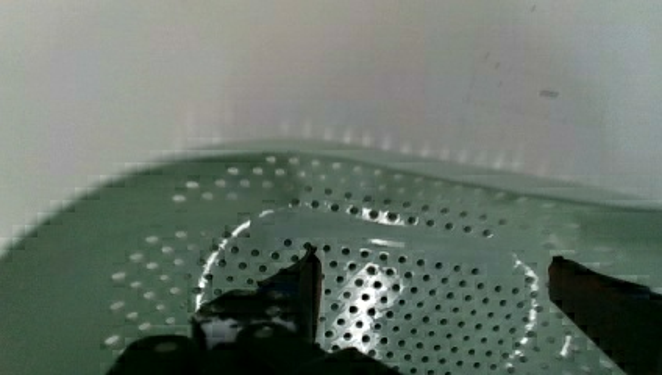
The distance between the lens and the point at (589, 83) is 20.3 centimeters.
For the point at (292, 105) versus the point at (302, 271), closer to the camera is the point at (302, 271).
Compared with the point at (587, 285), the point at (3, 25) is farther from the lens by 5.6 centimeters.
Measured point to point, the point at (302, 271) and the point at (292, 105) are 8.5 centimeters apart.
